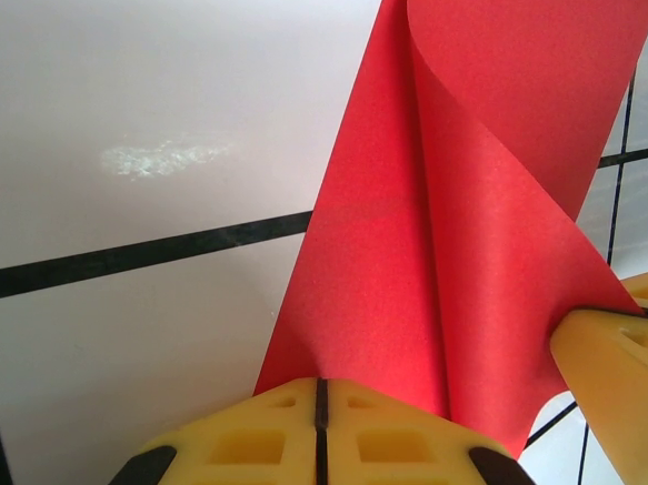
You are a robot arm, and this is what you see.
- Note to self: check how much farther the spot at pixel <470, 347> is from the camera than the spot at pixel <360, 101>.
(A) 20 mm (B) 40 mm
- (A)
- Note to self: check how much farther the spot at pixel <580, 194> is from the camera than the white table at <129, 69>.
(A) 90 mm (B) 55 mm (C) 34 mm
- (A)
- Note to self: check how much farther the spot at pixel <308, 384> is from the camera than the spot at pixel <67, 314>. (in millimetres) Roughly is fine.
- 23 mm
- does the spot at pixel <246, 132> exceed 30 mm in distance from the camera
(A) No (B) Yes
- (B)
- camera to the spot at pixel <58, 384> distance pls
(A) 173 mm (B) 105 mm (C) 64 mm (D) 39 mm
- (C)
